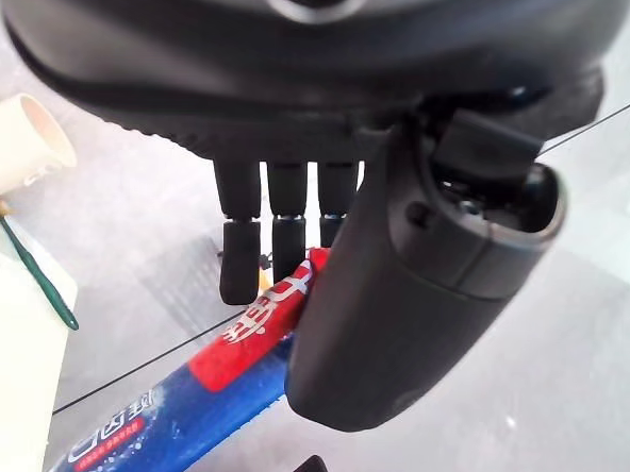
Depth order question: does point x=21, y=121 come after point x=243, y=197 going away from the camera?
yes
How much deeper does point x=38, y=392 sit in the image than point x=289, y=334? In centimetres, please. Roughly is fine. Reply in plain English.
Point x=38, y=392 sits deeper in the scene than point x=289, y=334, by 26 cm.
How far does the camera sit from point x=375, y=392? In centimetres, please. Roughly is fine. Reply in plain English.
Looking through the camera, point x=375, y=392 is about 7 cm away.
Am I right that point x=70, y=106 is closer to the camera than point x=145, y=455, or not?
no
If I drew a straight line from point x=21, y=121 to point x=289, y=334, how long would it be? In centimetres, please. Roughly is fine. Reply in plain English.
The actual distance between point x=21, y=121 and point x=289, y=334 is close to 43 cm.
